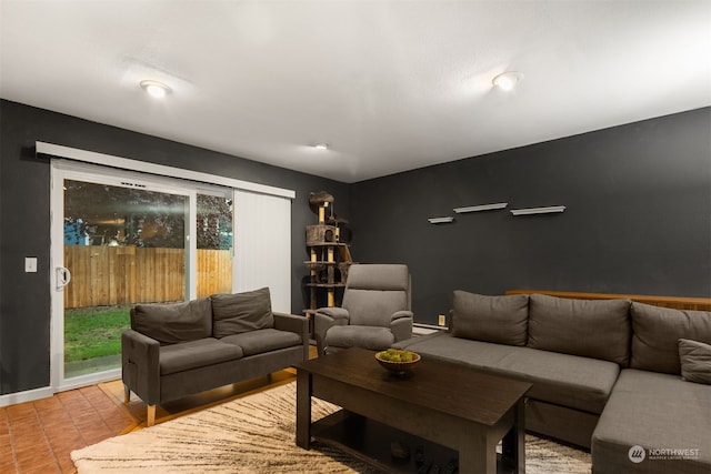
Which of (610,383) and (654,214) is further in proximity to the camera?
(654,214)

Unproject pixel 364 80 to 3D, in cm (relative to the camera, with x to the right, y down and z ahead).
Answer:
(7, -116, 264)

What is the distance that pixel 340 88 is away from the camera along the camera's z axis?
2766mm

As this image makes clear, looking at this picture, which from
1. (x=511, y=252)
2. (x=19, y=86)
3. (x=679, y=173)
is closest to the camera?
(x=19, y=86)

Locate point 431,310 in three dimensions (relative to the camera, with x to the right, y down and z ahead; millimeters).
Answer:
(1048, 1010, 4906)

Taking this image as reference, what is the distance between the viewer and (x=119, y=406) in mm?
2834

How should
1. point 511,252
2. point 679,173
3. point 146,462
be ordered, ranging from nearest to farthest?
point 146,462 < point 679,173 < point 511,252

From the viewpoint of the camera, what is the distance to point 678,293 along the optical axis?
10.5 ft

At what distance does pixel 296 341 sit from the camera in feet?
11.3

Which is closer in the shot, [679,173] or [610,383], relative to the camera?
[610,383]

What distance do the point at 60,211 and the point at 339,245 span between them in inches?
124

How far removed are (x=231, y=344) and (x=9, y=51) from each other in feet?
8.23

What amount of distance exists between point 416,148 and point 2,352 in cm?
432

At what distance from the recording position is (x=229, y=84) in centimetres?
271

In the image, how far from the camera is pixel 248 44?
7.23 ft

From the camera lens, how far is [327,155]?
457 cm

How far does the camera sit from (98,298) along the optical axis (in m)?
3.52

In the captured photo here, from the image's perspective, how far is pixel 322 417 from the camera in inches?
97.0

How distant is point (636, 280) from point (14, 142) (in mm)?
5673

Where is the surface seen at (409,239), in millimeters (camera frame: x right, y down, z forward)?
(792, 33, 5234)

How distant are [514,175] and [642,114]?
1.28m

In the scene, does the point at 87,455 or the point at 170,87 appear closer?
the point at 87,455

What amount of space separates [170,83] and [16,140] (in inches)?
59.6
